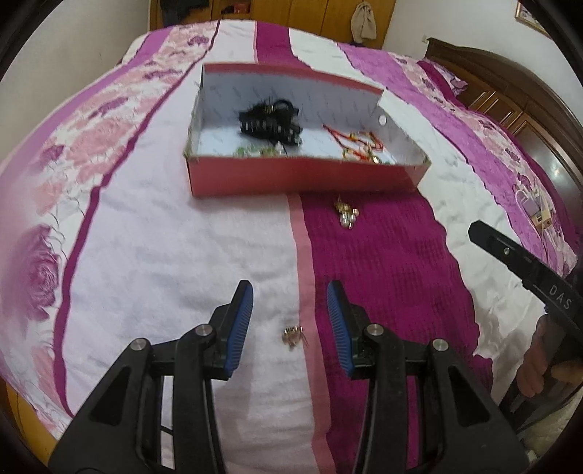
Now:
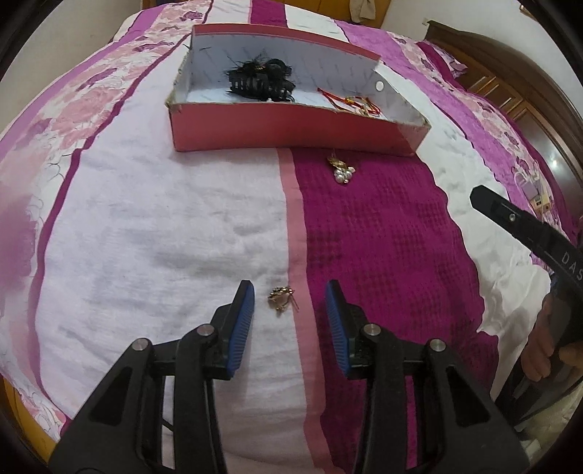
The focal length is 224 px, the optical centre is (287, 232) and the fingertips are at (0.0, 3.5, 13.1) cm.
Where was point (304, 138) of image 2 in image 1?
[312, 185]
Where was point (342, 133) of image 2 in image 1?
[347, 180]
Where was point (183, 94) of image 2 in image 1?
[196, 134]
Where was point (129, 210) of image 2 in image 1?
[153, 254]
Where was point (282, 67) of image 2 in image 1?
[290, 108]
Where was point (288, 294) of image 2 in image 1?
[300, 332]
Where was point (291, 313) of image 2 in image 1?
[302, 347]
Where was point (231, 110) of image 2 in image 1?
[244, 165]
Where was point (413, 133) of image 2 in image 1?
[414, 172]
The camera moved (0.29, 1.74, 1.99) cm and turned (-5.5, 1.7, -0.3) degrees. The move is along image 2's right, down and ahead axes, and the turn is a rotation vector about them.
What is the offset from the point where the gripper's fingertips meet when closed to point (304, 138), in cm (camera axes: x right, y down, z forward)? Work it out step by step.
Match in image 1: (312, 185)
Lens distortion: too large to triangulate
Depth ≈ 18.2 cm
Right of the camera ≈ 1.4 cm
Down from the camera ≈ -8.2 cm
From the fingertips = (right, down, depth) - fingertips = (1.4, -8.2, 18.2) - (0.0, 3.5, 13.1) = (1.4, -11.7, 5.1) cm
Between the fingers? no
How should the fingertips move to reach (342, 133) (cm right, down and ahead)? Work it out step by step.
Match in image 1: (347, 180)
Lens distortion: too large to triangulate
Depth ≈ 18.5 cm
Right of the camera ≈ 5.0 cm
Down from the camera ≈ -8.9 cm
From the fingertips = (right, down, depth) - fingertips = (5.0, -8.9, 18.5) - (0.0, 3.5, 13.1) = (5.0, -12.4, 5.4) cm
Between the fingers? no
